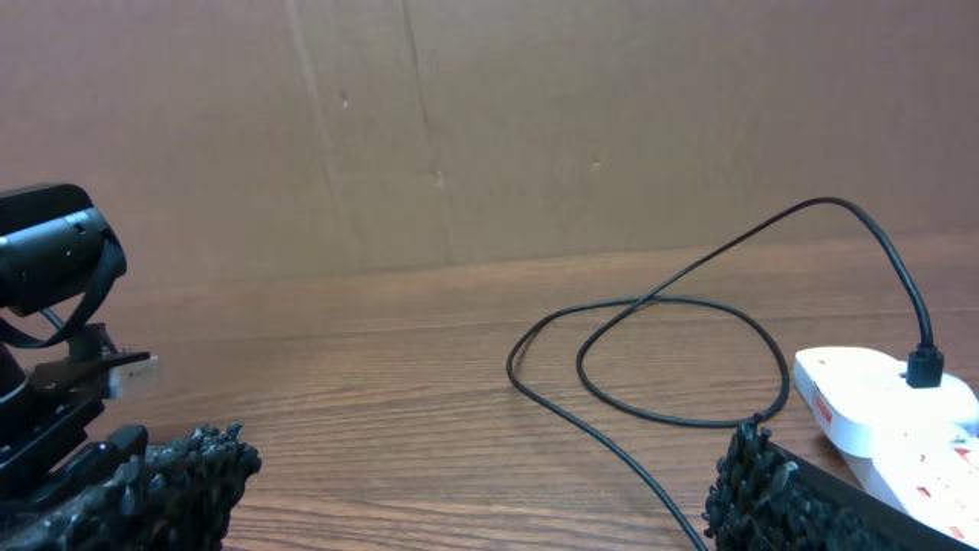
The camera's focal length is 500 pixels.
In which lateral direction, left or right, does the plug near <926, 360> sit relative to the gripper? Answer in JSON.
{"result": "right"}
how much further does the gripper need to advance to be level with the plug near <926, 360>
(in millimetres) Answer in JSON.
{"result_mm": 156}
